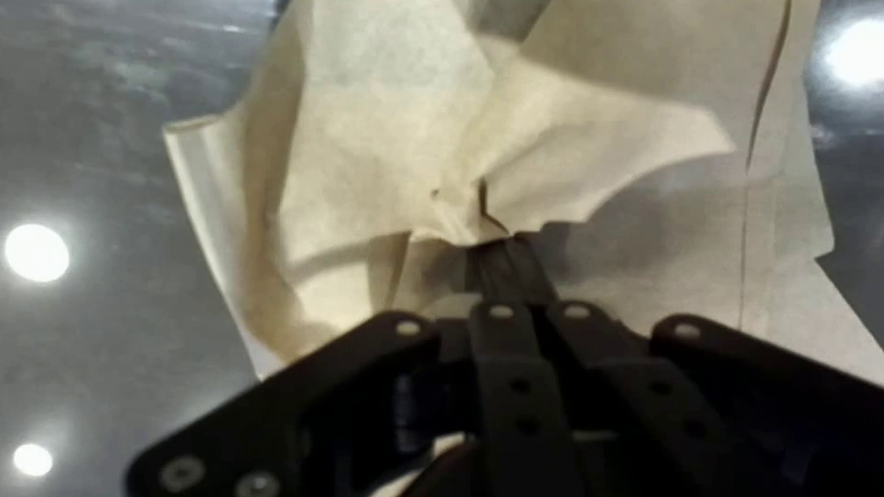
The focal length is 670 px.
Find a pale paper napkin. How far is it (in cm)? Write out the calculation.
Pixel: (526, 75)
Opposite edges: (168, 143), (802, 100)
Size in pixels = sqrt((802 - 168)^2 + (143 - 100)^2) = 635 px
Actual size ≈ 14.8 cm
Distance = focal length * actual size / size in pixels = 670 * 14.8 / 635 = 15.6 cm
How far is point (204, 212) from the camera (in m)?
0.166
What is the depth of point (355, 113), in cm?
15.7
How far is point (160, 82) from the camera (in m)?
0.161
